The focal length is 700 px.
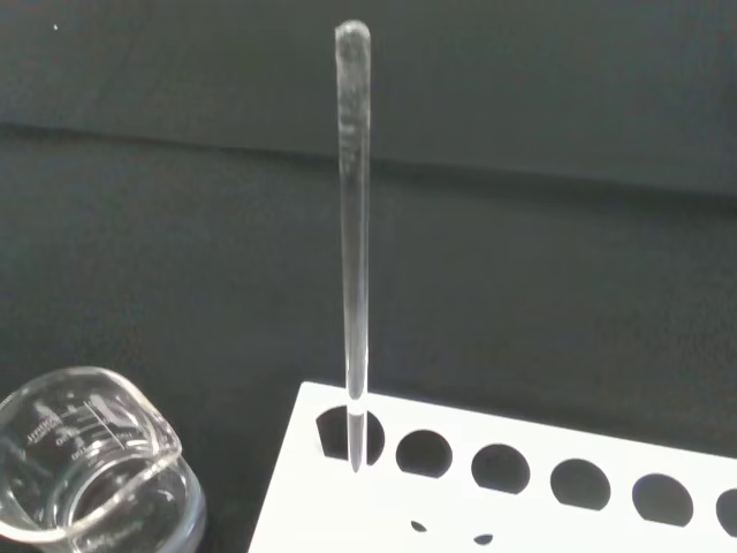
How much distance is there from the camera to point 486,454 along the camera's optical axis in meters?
0.27

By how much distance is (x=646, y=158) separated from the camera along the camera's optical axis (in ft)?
1.55

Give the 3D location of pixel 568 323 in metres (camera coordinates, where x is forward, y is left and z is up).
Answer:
(0.399, -0.111, -0.026)

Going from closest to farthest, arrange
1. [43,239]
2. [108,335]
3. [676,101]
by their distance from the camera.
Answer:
[108,335] < [43,239] < [676,101]

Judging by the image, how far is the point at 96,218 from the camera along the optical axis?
1.509 feet

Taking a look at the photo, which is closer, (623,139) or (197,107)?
(623,139)

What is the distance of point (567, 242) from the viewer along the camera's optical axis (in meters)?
0.43

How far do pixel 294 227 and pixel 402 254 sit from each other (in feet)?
0.24

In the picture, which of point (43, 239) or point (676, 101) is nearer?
point (43, 239)

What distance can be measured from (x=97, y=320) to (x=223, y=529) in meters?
0.15

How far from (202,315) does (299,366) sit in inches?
2.74

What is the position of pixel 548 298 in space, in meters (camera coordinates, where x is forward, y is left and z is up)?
(0.408, -0.103, -0.012)

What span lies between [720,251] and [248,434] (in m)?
0.29

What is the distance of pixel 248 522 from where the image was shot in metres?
0.34

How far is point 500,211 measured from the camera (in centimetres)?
44.9

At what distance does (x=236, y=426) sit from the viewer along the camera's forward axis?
1.213ft

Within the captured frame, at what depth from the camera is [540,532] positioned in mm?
246

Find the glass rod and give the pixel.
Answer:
(354,230)
